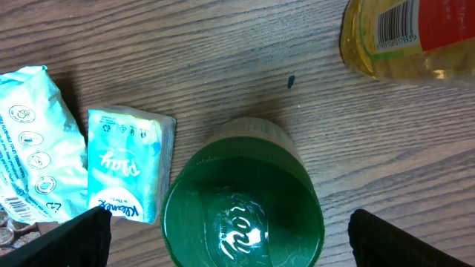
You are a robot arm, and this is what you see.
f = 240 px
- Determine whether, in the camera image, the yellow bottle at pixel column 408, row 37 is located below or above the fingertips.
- above
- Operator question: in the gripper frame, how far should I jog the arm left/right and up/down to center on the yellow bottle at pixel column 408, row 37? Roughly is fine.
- 6 centimetres right, 7 centimetres up
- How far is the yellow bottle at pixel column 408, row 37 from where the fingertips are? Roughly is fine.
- 10 centimetres
